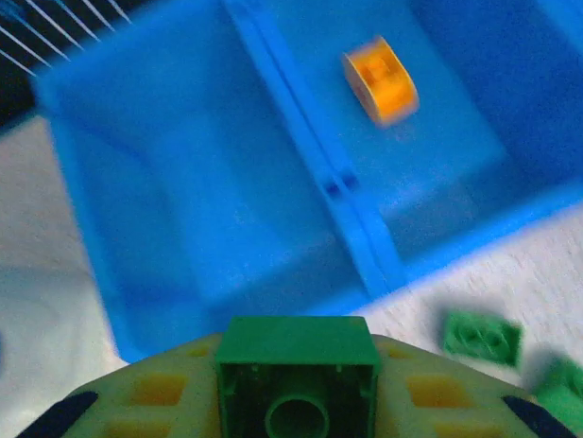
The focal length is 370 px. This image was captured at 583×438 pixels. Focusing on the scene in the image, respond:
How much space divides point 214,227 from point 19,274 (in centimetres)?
14.4

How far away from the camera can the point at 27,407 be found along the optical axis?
0.788ft

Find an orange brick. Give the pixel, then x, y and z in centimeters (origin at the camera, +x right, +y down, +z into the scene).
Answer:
(379, 80), at (6.8, -10.6, 28.2)

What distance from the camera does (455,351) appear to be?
0.844 ft

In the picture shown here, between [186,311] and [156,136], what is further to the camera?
[156,136]

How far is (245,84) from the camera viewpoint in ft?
1.077

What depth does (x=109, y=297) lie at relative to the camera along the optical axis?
0.211 m

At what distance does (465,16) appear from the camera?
0.259 meters

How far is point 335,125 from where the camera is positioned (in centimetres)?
31.8

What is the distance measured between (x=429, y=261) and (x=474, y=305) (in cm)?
7.5

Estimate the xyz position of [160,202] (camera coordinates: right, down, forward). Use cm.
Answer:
(-11.8, -1.4, 32.9)

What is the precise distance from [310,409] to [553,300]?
0.266 metres

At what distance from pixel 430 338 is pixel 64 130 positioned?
0.299m

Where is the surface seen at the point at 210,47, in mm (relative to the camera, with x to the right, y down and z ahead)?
(-62, -130, 278)

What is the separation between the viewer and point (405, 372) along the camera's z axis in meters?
0.070

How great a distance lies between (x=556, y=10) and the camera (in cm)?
19.4

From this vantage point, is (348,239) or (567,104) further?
(567,104)

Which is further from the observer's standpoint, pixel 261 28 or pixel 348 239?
pixel 261 28
